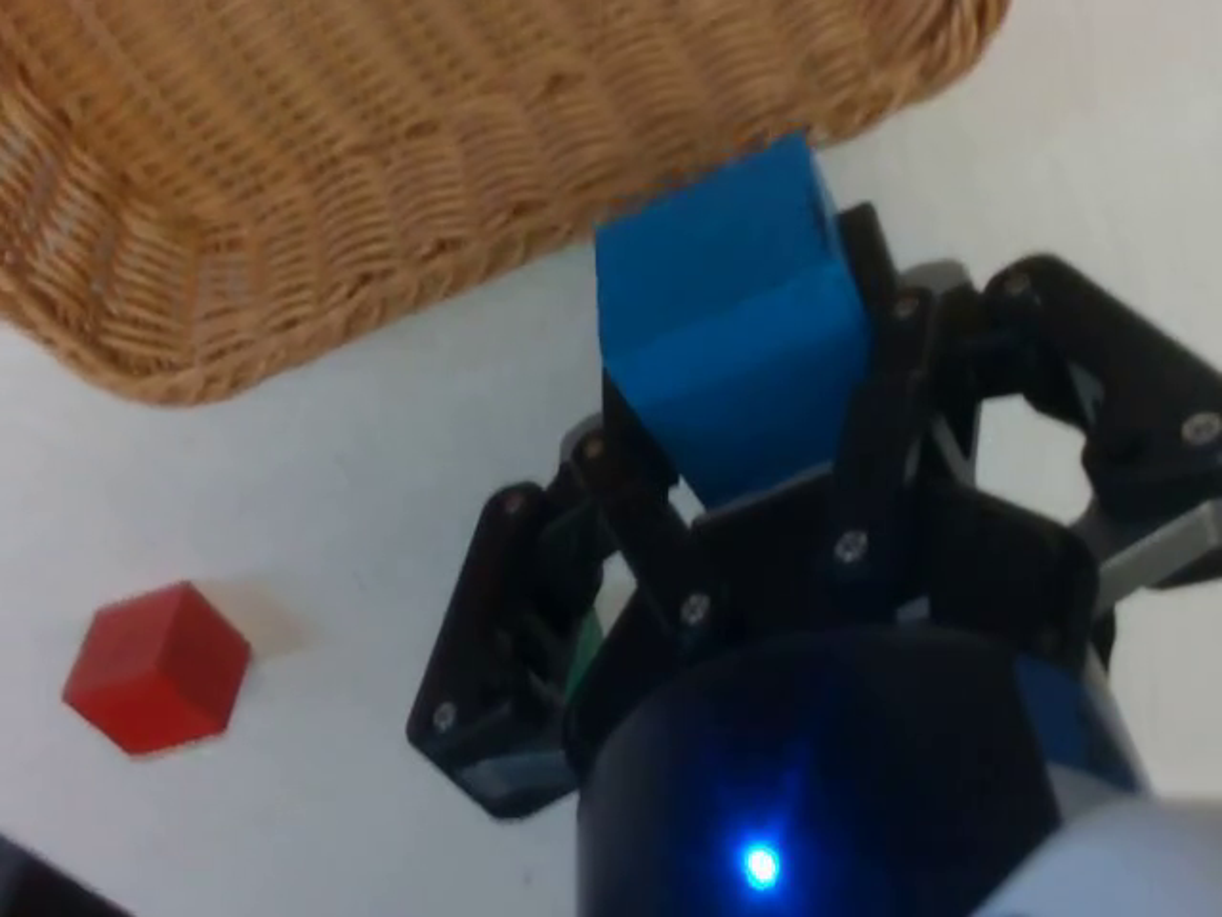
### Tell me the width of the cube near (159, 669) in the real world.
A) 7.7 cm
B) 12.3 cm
A

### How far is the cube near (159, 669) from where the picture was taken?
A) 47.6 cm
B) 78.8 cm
A

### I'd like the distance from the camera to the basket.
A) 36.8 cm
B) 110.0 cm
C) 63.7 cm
A

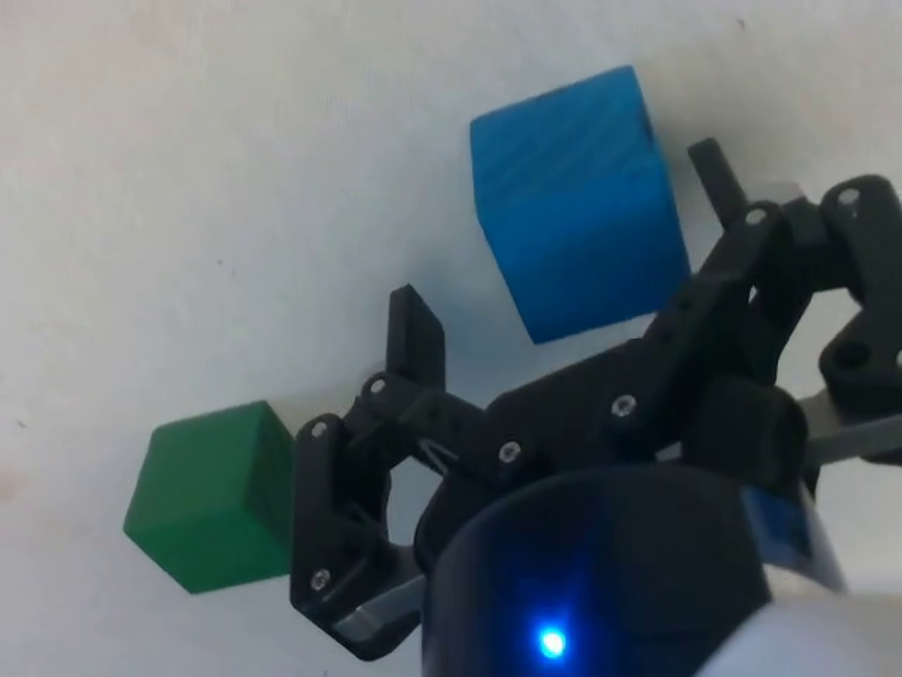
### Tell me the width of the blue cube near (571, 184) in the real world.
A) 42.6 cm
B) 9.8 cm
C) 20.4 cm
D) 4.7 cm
D

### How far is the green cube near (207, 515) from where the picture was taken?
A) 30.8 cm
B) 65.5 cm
A

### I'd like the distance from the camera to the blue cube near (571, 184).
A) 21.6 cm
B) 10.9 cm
A

